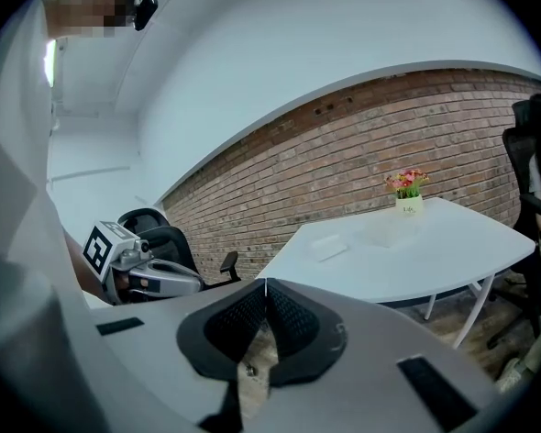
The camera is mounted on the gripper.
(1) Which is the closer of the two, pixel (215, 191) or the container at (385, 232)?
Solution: The container at (385, 232)
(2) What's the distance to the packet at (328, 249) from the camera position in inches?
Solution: 15.6 in
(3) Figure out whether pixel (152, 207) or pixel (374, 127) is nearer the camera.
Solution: Pixel (374, 127)
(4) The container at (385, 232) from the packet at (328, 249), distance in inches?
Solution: 9.3 in
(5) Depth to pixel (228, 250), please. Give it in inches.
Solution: 51.5 in
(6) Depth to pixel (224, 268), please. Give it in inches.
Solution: 29.4 in
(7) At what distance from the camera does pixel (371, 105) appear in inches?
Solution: 20.7 in
